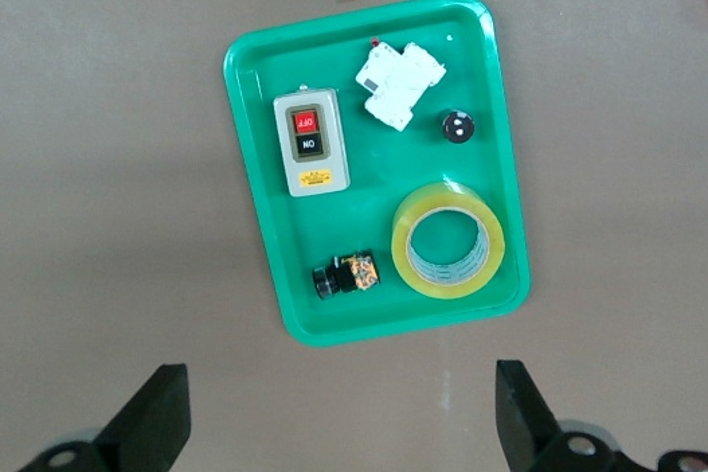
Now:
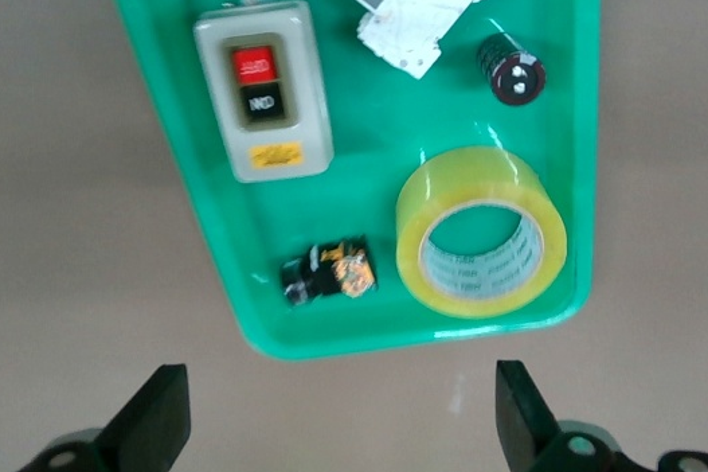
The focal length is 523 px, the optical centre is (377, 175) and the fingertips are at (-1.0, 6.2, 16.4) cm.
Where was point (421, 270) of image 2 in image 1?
[409, 261]
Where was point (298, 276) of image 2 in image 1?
[325, 276]
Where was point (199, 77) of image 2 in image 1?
[270, 134]
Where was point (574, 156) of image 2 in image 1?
[502, 179]
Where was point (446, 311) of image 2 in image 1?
[427, 292]
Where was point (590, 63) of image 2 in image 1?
[503, 120]
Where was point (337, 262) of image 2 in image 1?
[352, 264]
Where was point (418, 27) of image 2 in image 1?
[399, 100]
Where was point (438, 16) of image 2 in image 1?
[410, 94]
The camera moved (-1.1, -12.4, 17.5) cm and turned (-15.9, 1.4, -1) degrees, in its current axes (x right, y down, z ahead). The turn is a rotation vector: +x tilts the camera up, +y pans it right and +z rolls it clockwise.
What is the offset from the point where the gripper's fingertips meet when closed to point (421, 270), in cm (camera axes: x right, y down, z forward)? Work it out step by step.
Match in image 1: (409, 261)
Lens distortion: small
Without the rotation = (409, 261) rotated by (15.9, -1.4, 1) degrees = (396, 115)
Parallax in y = 115 - 270 = -155 px
Pixels from centre = 115 - 175 = -60 px
Depth = (focal length × move down - pixels from centre × move ahead) / parallax = (523 × (-12.4) - (-60) × 17.5) / (-155) = (-6485.2 - (-1050)) / (-155) = -5435.2 / (-155) = 35.1 cm
Right of the camera = (x - centre x) × depth / focal length = (421 - 377) × 35.1 / 523 = 3.0 cm
Down from the camera = (y - centre y) × depth / focal length = (270 - 175) × 35.1 / 523 = 6.4 cm
From the fingertips = (right, down, depth) - fingertips = (3.0, 6.4, 35.1) - (-1.0, 6.2, 16.4) = (4.0, 0.2, 18.7) cm
Would the fingertips close on that exact spot? no
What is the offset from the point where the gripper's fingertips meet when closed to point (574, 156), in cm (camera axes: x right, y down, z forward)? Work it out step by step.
Match in image 1: (502, 179)
Lens distortion: small
Without the rotation = (502, 179) rotated by (15.9, -1.4, 1) degrees = (494, 33)
Parallax in y = 33 - 156 = -123 px
Pixels from centre = 33 - 175 = -142 px
Depth = (focal length × move down - pixels from centre × move ahead) / parallax = (523 × (-12.4) - (-142) × 17.5) / (-123) = (-6485.2 - (-2485)) / (-123) = -4000.2 / (-123) = 32.5 cm
Right of the camera = (x - centre x) × depth / focal length = (574 - 377) × 32.5 / 523 = 12.2 cm
Down from the camera = (y - centre y) × depth / focal length = (156 - 175) × 32.5 / 523 = -1.2 cm
From the fingertips = (right, down, depth) - fingertips = (12.2, -1.2, 32.5) - (-1.0, 6.2, 16.4) = (13.2, -7.4, 16.1) cm
Would the fingertips close on that exact spot? no
